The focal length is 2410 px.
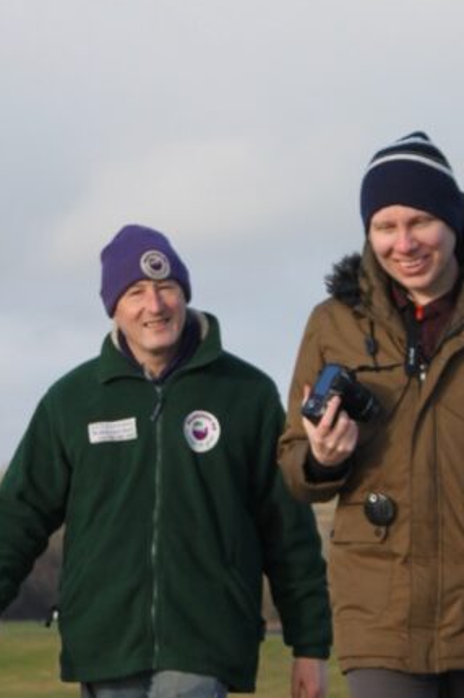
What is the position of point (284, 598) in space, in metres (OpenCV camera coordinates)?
(0.17, 0.79, 7.72)

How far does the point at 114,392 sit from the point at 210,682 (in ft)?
3.18

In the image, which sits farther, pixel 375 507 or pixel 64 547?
pixel 64 547

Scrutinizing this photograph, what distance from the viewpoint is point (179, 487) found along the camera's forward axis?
7512 mm

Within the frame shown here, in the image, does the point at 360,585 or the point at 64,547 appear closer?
the point at 360,585

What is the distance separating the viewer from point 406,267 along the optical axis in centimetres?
666

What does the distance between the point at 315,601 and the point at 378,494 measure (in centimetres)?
127

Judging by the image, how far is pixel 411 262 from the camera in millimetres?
6655

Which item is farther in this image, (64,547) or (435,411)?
(64,547)

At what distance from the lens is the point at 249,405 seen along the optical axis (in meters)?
7.66

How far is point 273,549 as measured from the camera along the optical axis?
25.5 ft

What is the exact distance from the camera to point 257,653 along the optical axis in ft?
24.9

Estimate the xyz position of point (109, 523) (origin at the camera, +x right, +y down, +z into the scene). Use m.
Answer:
(-0.38, 0.54, 7.54)

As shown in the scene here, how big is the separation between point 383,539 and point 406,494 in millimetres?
138

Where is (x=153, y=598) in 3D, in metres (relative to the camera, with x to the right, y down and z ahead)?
(-0.24, 0.76, 7.41)

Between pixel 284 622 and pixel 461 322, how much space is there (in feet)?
4.92

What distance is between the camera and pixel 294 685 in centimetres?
768

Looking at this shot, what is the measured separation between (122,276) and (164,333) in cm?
24

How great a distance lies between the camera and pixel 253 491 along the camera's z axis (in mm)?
7685

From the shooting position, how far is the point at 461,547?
6441mm

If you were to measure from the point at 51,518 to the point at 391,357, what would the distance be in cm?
169
